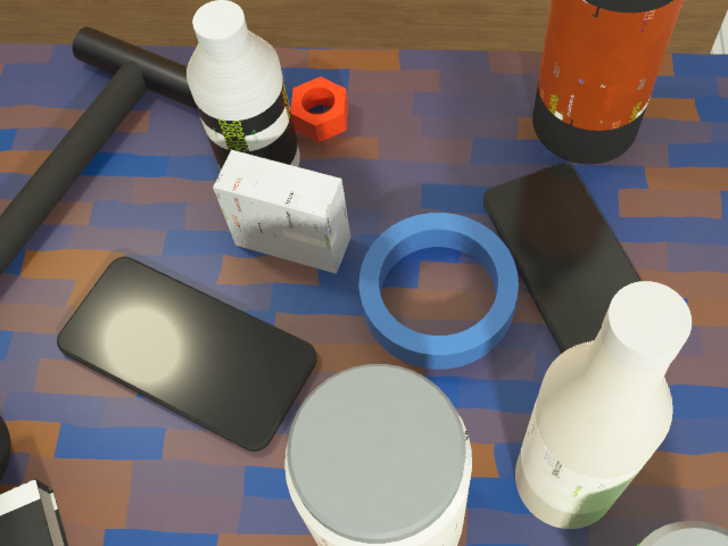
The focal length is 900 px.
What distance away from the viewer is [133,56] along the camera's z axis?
2.204ft

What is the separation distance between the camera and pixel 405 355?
1.851ft

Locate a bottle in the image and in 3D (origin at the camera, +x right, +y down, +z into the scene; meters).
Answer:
(239, 88), at (-0.075, -0.112, 0.547)

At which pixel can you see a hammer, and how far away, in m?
(49,180), 0.628 m

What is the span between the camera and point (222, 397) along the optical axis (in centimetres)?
56.4

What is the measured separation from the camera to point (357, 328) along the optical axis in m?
0.588

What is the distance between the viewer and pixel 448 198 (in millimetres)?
629

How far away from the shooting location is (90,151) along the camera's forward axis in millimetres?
647

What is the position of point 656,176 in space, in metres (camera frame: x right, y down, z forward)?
(0.205, -0.067, 0.626)

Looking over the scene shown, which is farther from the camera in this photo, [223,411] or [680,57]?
[680,57]

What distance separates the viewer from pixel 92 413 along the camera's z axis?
573 millimetres

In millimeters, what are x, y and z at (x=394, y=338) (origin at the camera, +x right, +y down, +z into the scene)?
(19, 40, 557)

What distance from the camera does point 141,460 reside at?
1.828ft

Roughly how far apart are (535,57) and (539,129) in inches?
2.96

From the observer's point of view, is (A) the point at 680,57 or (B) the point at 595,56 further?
(A) the point at 680,57

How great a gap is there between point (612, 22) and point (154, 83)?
1.101 feet

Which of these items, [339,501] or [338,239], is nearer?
[339,501]

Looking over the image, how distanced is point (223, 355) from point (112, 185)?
165 millimetres

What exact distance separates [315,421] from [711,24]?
30.67 inches
